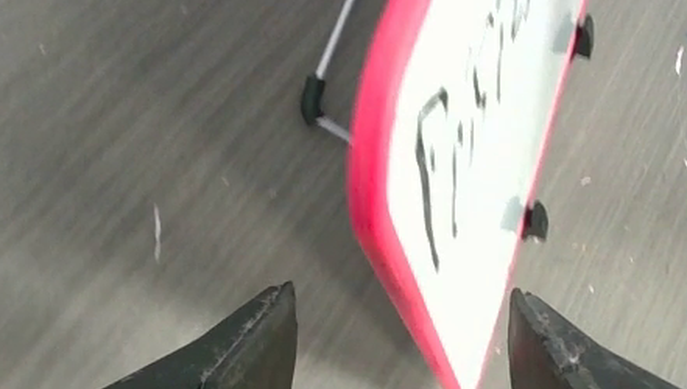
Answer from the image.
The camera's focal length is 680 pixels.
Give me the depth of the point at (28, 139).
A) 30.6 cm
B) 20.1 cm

A) 30.6 cm

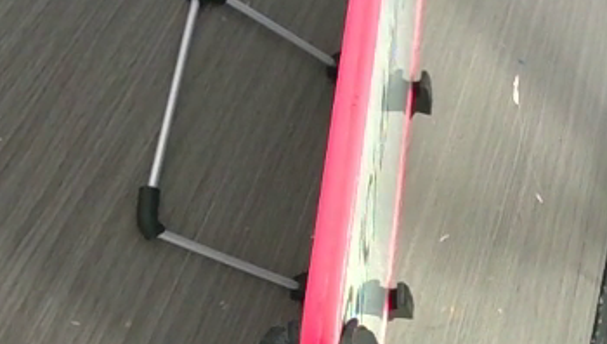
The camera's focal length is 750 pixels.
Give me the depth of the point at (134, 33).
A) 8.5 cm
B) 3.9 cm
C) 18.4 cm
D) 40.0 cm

D) 40.0 cm

